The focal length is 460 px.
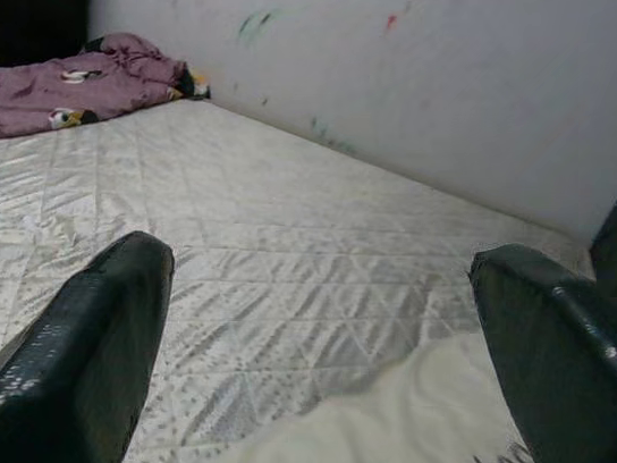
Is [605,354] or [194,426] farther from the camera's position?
[194,426]

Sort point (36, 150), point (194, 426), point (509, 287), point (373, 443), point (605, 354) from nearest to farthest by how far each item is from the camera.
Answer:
point (605, 354)
point (509, 287)
point (373, 443)
point (194, 426)
point (36, 150)

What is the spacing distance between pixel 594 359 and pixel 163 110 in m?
1.48

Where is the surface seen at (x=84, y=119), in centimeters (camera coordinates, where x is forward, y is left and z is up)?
(119.5, 59.0, 29.4)

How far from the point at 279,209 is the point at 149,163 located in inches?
13.12

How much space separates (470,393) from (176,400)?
1.091 ft

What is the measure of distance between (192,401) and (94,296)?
0.53 meters

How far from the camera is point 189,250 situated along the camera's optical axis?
81.1 centimetres

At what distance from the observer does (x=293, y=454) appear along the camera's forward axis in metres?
0.38

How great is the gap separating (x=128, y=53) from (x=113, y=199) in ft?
2.94

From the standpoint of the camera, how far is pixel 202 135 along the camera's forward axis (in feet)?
4.27

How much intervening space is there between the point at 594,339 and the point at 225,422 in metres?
0.53

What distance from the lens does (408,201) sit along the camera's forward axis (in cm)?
122.0

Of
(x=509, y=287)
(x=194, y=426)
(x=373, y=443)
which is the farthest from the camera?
(x=194, y=426)

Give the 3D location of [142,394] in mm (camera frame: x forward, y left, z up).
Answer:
(85, 31, -30)

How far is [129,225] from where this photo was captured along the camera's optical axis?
0.83 metres

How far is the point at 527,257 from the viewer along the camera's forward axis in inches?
3.58

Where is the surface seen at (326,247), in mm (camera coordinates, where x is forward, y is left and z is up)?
(926, -34, -33)

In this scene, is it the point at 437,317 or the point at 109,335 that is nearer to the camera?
the point at 109,335

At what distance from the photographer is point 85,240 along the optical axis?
0.77m

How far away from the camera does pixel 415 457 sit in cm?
37.1

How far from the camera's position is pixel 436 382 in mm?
493

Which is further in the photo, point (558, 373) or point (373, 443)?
point (373, 443)
